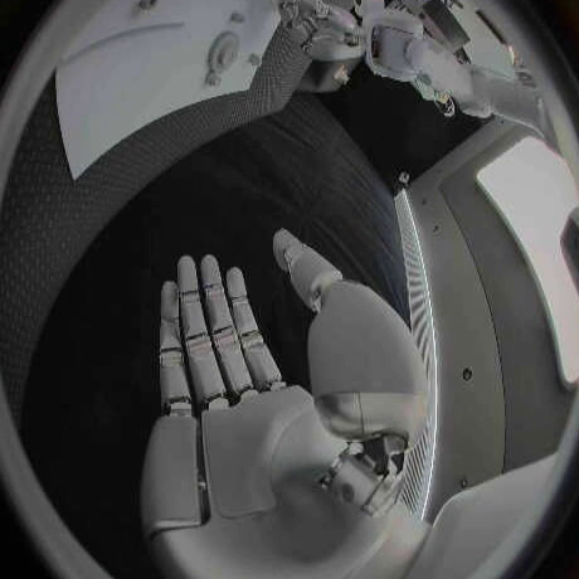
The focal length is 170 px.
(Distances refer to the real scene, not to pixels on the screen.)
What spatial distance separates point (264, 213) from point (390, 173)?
97.05 inches

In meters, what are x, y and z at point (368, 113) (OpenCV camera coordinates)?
(1.049, -1.866, 1.639)

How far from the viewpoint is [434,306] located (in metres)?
1.29

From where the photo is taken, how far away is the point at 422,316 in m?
1.32

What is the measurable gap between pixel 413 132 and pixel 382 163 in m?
0.62

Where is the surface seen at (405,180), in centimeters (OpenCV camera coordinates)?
(185.1, -138.7, 210.3)

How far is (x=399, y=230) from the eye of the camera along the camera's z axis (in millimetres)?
1929

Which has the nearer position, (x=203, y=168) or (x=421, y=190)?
(x=203, y=168)

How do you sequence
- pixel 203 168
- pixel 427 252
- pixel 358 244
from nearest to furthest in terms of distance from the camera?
pixel 203 168 < pixel 358 244 < pixel 427 252

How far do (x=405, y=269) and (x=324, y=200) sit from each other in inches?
47.90

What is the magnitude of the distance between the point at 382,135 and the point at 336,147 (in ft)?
3.37

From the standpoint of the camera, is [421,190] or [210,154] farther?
[421,190]

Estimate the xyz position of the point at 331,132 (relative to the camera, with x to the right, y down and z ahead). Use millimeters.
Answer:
(471, -1393, 1539)

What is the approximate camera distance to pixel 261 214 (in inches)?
30.26

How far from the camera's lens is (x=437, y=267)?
138.9 cm

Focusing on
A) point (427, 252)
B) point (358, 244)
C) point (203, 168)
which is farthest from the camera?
point (427, 252)

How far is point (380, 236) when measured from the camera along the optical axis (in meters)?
1.48

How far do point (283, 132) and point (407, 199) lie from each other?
2.16 meters

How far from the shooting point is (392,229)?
173.9cm

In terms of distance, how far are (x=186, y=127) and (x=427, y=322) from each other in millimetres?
1907

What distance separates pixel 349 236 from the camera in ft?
3.76

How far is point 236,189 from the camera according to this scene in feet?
2.36

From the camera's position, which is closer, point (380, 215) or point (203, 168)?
point (203, 168)
